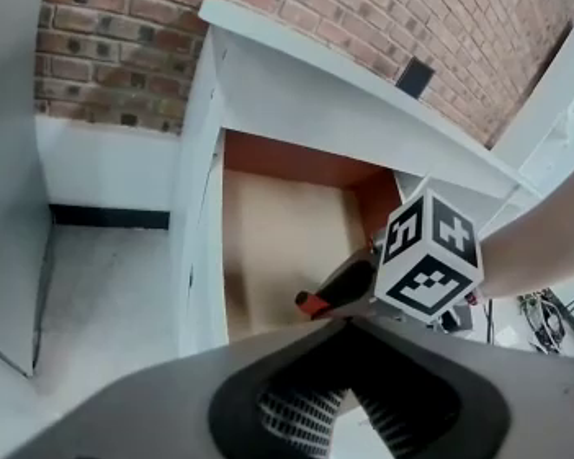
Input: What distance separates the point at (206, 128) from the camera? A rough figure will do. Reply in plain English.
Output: Looking through the camera, the point at (206, 128) is about 8 inches away.
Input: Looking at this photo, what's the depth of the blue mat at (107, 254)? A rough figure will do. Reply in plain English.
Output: I can't see the blue mat here.
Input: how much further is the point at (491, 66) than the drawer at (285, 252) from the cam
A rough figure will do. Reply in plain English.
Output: The depth offset of the point at (491, 66) relative to the drawer at (285, 252) is 17 inches.
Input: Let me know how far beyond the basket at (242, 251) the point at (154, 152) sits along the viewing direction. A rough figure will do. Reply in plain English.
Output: No basket in view, so I can't say.
